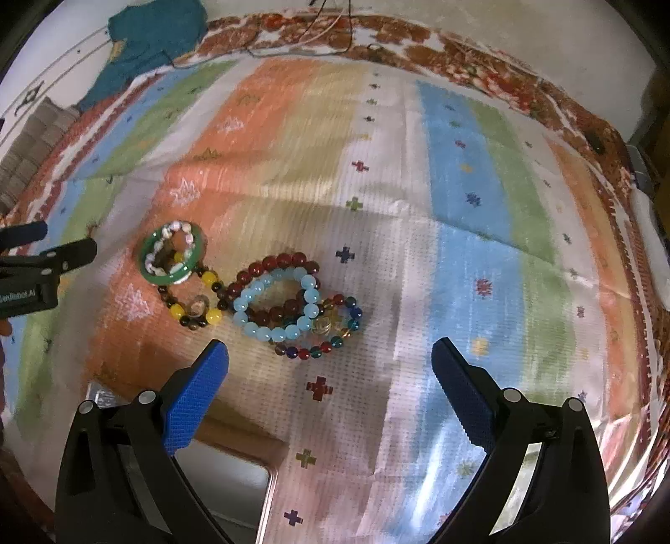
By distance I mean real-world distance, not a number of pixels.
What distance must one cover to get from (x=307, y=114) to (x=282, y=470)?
410 mm

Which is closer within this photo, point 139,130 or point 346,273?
point 346,273

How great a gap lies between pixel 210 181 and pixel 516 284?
0.360 meters

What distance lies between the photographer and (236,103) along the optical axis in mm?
322

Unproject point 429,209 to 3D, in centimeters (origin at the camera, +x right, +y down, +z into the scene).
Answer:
(10.2, -6.9, 25.7)

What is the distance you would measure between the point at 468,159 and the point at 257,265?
31.3 centimetres

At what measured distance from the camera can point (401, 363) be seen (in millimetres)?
194

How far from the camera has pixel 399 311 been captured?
0.211m

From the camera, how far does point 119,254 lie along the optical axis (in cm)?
20.9

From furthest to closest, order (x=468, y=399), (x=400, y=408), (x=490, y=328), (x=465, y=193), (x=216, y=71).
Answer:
(x=216, y=71), (x=465, y=193), (x=490, y=328), (x=400, y=408), (x=468, y=399)

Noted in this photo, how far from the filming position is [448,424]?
0.172 m

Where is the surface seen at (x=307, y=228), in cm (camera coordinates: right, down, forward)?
(-2.5, -4.2, 23.8)

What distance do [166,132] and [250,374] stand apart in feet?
1.219

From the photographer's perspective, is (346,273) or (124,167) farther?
(124,167)

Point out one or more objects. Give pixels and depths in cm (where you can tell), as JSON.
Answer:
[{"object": "green bangle", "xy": [156, 273]}, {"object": "light-blue bead bracelet", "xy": [268, 332]}, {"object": "striped blanket", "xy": [461, 234], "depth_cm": 24.7}, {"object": "tray", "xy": [234, 493]}]

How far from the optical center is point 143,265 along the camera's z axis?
20.5cm

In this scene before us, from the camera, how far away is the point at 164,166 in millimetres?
261

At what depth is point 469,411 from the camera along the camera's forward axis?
0.238ft
